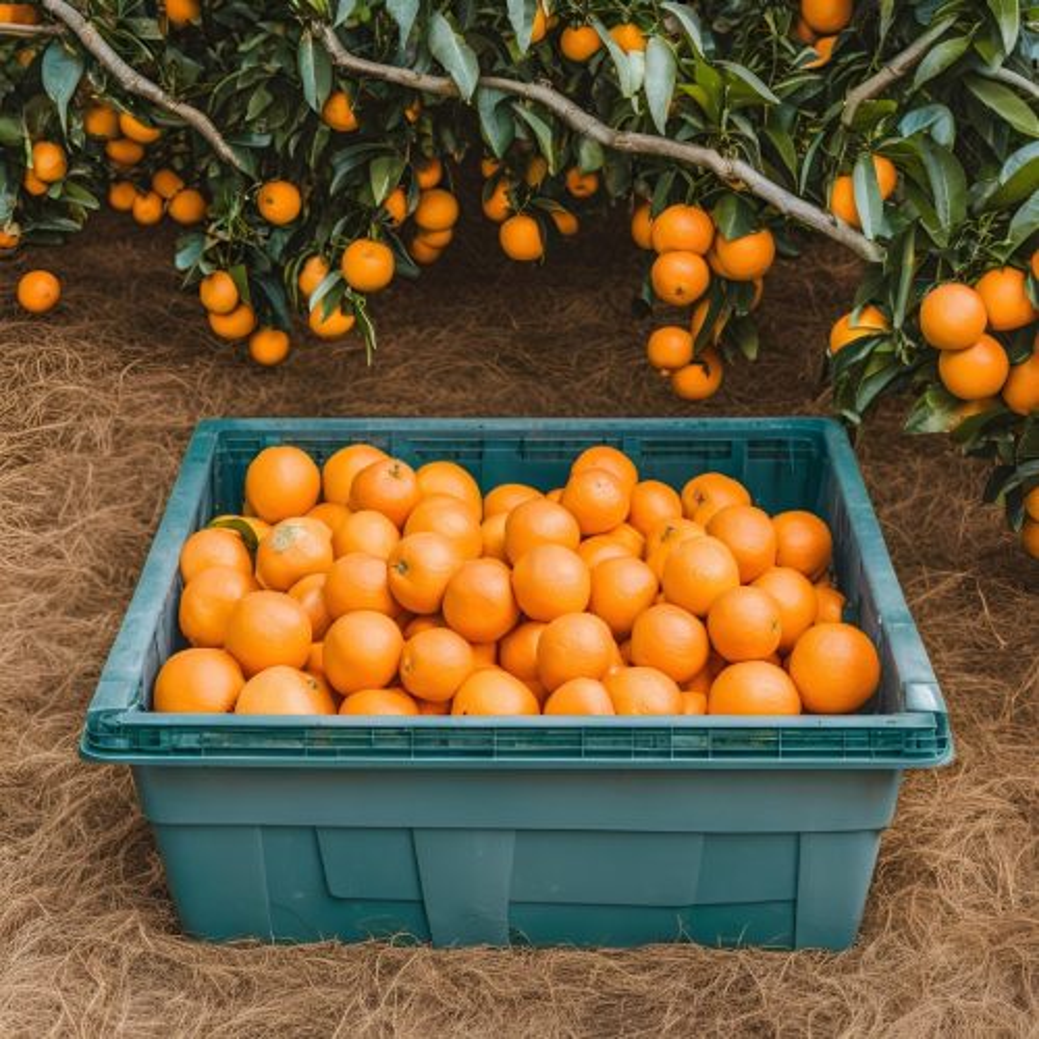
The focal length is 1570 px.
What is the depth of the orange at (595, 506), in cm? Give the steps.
Edges: (560, 500), (630, 500)
Physical size ≈ 11.6 cm
Apparent size = 630 − 560 = 70 px
Depth = focal length × physical size ÷ apparent size = 1570 × 11.6 ÷ 70 = 260.2 cm
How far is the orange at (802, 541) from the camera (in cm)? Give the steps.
Edges: (809, 511), (809, 579)
Physical size ≈ 11.4 cm
Apparent size = 579 − 511 = 68 px
Depth = focal length × physical size ÷ apparent size = 1570 × 11.4 ÷ 68 = 263.2 cm
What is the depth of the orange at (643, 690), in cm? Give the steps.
Edges: (606, 690), (680, 690)
Physical size ≈ 10.4 cm
Apparent size = 680 − 606 = 74 px
Depth = focal length × physical size ÷ apparent size = 1570 × 10.4 ÷ 74 = 220.6 cm
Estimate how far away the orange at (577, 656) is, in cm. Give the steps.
Edges: (536, 653), (619, 654)
Physical size ≈ 11.7 cm
Apparent size = √((619 − 536)² + (654 − 653)²) = 83 px
Depth = focal length × physical size ÷ apparent size = 1570 × 11.7 ÷ 83 = 221.3 cm
